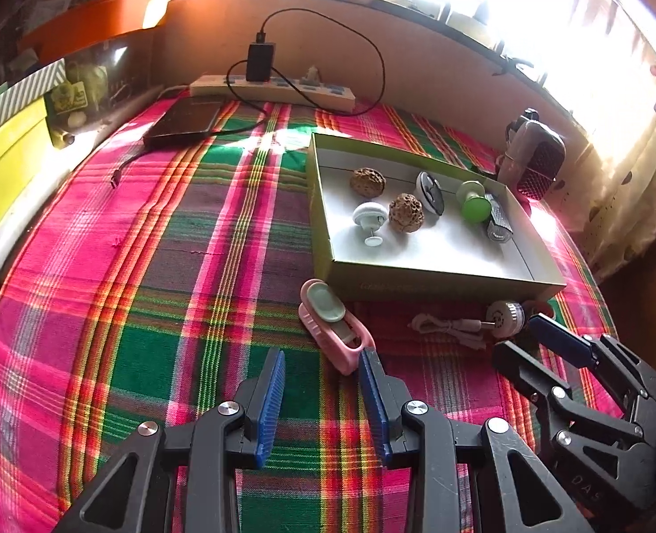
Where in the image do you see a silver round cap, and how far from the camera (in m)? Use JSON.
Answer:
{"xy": [505, 317], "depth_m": 0.160}

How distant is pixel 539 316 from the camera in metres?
0.142

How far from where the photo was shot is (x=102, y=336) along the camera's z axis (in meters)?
0.112

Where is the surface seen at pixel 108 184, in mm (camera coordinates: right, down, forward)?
(-198, -79, 182)

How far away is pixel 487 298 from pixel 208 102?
1.279 feet

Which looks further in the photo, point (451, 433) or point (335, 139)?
point (335, 139)

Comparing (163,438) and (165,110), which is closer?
(163,438)

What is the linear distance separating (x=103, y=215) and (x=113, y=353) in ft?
0.395

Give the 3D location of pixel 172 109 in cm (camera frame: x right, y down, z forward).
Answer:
(-19.8, -20.7, 26.9)

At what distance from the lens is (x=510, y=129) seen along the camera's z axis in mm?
339

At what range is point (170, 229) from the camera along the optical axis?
168 mm

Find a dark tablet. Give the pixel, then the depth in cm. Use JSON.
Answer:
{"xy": [183, 120], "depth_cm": 24.9}

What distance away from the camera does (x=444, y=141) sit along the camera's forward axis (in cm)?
41.9

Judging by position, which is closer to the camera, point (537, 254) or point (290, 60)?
point (537, 254)

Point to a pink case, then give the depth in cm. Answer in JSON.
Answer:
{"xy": [334, 326], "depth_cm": 13.2}

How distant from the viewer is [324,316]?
0.130 meters

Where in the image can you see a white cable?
(447, 328)

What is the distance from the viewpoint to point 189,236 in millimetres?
168

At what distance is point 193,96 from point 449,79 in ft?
1.532

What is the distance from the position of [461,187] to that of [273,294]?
0.724 ft

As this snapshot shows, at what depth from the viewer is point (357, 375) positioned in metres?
0.136

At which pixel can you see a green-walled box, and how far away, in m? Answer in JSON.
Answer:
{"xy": [436, 282], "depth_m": 0.156}
